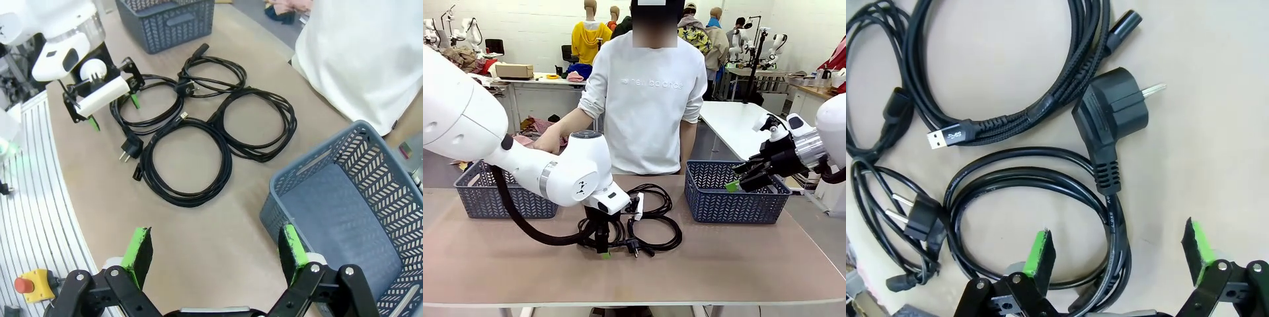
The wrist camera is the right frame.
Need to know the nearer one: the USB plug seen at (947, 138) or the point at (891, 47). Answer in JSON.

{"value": "USB plug seen at (947, 138)"}

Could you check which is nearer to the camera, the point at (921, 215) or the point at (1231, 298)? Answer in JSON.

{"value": "point at (1231, 298)"}

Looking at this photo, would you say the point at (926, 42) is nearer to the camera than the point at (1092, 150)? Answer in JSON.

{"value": false}

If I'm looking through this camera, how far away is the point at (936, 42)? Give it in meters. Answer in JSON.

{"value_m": 0.166}

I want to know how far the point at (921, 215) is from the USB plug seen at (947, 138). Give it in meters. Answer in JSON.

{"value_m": 0.076}

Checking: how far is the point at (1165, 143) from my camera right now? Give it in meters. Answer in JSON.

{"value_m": 0.148}

